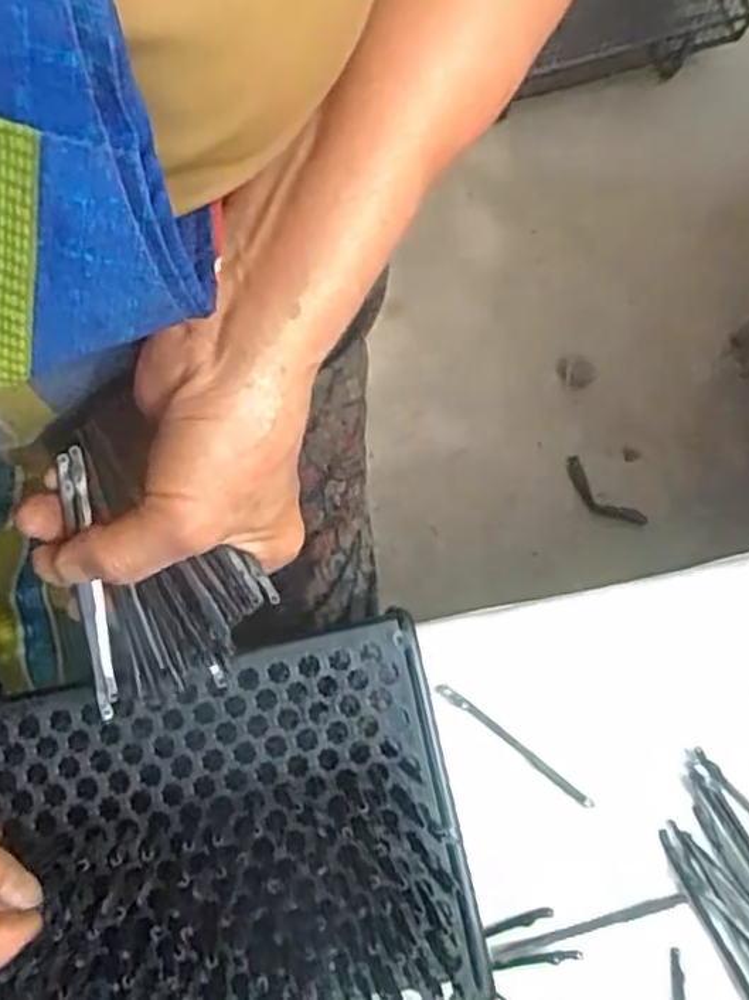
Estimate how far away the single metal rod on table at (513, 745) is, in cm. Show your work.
Opposite edges: (436, 684), (593, 807)
Real size ≈ 9.3 cm
Size in the image = √((593 − 436)² + (807 − 684)²) = 199 px
Focal length ≈ 840 px
Depth = focal length × real size ÷ size in the image = 840 × 9.3 ÷ 199 = 39.3 cm
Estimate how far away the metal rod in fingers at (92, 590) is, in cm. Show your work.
Opposite edges: (66, 449), (110, 721)
Real size ≈ 9.9 cm
Size in the image = √((110 − 66)² + (721 − 449)²) = 276 px
Depth = focal length × real size ÷ size in the image = 840 × 9.9 ÷ 276 = 30.1 cm
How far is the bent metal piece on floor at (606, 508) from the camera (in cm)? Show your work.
Opposite edges: (565, 458), (643, 526)
Real size ≈ 11.6 cm
Size in the image = √((643 − 565)² + (526 − 458)²) = 103 px
Depth = focal length × real size ÷ size in the image = 840 × 11.6 ÷ 103 = 94.6 cm
